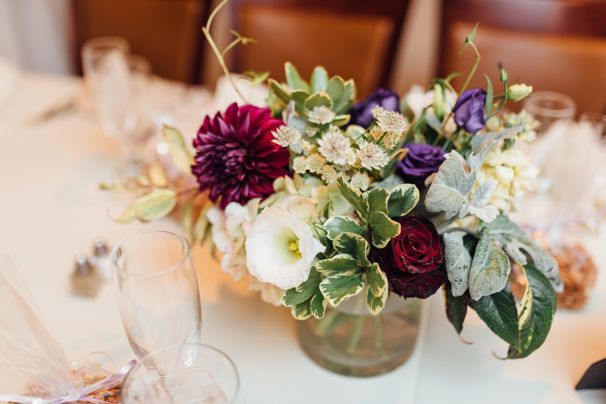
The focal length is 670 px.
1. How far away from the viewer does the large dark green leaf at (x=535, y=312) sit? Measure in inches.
24 inches
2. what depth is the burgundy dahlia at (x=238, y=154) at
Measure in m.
0.61 meters
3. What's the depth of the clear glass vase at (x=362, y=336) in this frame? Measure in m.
0.66 meters
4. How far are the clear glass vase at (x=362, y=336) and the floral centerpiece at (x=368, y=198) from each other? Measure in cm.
17 centimeters
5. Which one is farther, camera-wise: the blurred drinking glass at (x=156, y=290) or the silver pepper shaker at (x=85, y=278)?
the silver pepper shaker
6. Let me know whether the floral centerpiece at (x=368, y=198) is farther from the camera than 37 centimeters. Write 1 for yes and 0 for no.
1
